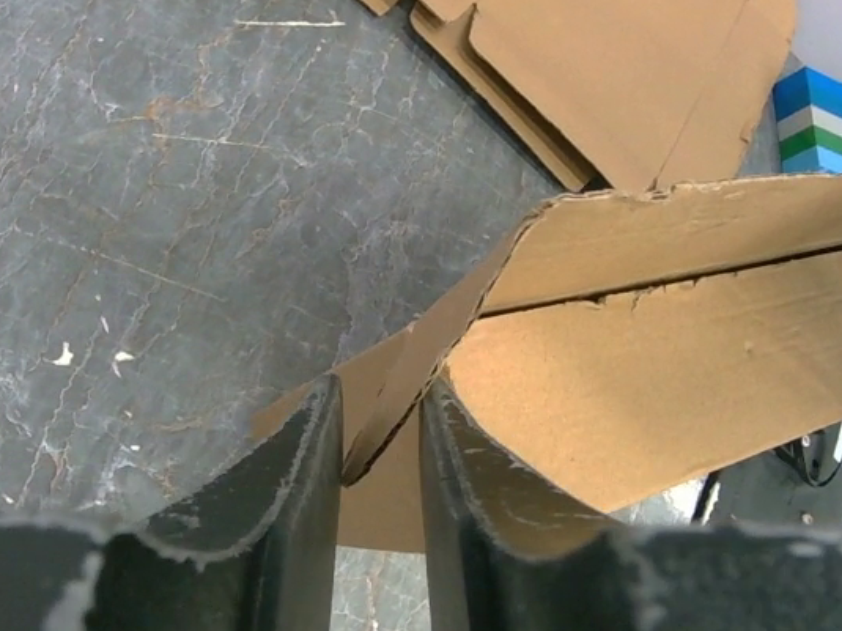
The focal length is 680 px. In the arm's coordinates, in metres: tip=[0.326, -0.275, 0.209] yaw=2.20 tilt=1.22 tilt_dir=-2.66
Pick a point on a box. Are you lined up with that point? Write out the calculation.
Box: pixel (683, 321)
Going straight down, the gripper lands at: (227, 458)
Offset right in the image: about 0.112 m
Offset up in the image: about 0.031 m
Image right, in the arm's axes = (cos(yaw), sin(yaw)) = (cos(2.20), sin(2.20)) = (-0.589, 0.808)
Image up, in the arm's axes = (-sin(yaw), cos(yaw)) = (-0.808, -0.589)
Move = offset right * image right + offset up * image up = 0.112 * (-0.589, 0.808) + 0.031 * (-0.808, -0.589) = (-0.091, 0.072) m
Target = tip + move = (0.326, -0.275) + (-0.091, 0.072) = (0.235, -0.203) m
Distance to move = sqrt((-0.091)^2 + 0.072^2) = 0.116 m
Lined up (within 0.02 m)? 0.116 >= 0.02, so no
